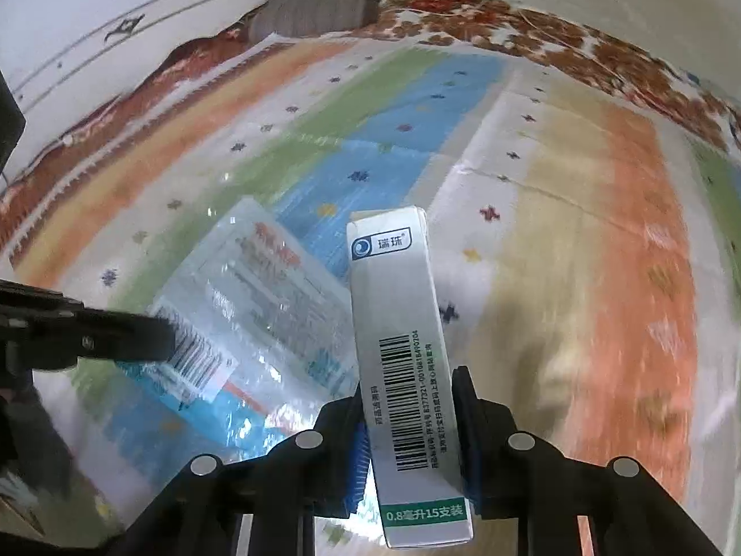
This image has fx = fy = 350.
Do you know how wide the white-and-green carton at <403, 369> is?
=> 2.5 cm
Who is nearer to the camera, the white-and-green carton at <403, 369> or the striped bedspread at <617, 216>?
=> the white-and-green carton
